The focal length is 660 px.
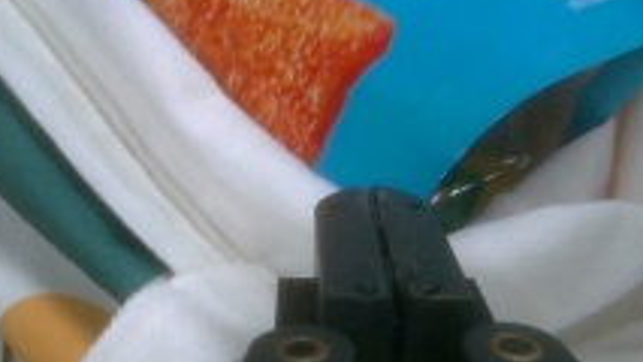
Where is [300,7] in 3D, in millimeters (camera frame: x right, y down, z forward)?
(-5, -42, 160)

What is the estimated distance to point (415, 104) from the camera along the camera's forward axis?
0.136 meters

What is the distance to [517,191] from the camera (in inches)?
6.34

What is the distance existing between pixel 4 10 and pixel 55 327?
0.078 m

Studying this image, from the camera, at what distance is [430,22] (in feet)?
0.500

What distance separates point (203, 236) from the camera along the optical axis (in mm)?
127

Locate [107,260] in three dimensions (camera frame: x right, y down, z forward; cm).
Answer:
(-4.3, 1.6, 12.9)

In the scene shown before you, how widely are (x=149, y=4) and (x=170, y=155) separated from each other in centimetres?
6.3

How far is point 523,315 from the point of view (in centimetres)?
10.5

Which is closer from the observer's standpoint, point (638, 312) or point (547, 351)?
point (547, 351)

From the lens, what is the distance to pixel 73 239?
0.138 m

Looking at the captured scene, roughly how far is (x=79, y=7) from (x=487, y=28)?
0.093 metres

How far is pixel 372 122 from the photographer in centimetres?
13.8

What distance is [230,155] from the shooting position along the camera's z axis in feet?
0.437

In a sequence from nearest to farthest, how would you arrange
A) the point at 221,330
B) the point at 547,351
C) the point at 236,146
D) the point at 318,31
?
the point at 547,351 → the point at 221,330 → the point at 236,146 → the point at 318,31

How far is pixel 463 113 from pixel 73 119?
0.083 m

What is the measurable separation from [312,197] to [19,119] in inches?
2.98

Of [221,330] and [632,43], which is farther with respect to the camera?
[632,43]

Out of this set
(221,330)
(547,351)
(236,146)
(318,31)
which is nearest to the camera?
(547,351)

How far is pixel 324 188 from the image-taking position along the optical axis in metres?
0.123

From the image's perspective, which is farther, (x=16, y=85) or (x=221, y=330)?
(x=16, y=85)

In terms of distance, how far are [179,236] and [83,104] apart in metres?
0.043

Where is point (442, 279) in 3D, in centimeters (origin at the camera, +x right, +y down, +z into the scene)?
(1.5, 1.2, 8.1)
